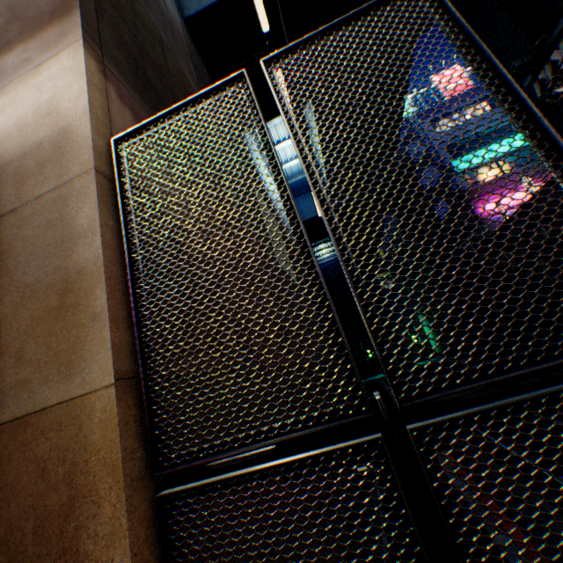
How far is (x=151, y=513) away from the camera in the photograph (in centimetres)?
146

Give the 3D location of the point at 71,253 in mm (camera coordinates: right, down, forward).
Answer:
(-1394, -184, 1870)

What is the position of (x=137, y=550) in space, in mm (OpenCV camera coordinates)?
(-675, 1260, 1320)

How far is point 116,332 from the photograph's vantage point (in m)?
1.67

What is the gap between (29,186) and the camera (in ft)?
7.13

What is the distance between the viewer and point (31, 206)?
2107 millimetres

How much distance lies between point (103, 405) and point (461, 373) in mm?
1796

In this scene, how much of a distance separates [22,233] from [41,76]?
1595 millimetres

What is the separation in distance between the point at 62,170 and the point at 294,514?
396 centimetres

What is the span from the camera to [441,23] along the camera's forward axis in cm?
173

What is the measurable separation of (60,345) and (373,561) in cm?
518

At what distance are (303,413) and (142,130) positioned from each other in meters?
4.66

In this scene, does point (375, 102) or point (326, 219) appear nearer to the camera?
point (326, 219)

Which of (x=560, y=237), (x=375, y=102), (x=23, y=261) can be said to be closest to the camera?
(x=23, y=261)

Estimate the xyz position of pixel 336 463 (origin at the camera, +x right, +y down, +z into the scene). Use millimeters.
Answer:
(253, 834, 1293)

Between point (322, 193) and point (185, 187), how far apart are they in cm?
246

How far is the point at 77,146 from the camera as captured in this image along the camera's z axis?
2139 millimetres

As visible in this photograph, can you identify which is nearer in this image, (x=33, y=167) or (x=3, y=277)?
(x=3, y=277)

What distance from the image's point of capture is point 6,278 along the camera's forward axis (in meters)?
1.98

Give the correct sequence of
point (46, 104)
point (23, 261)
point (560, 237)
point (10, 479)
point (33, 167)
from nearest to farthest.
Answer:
1. point (10, 479)
2. point (23, 261)
3. point (33, 167)
4. point (46, 104)
5. point (560, 237)

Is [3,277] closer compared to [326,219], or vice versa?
[326,219]

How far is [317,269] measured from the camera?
150 cm

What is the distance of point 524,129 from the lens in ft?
4.75
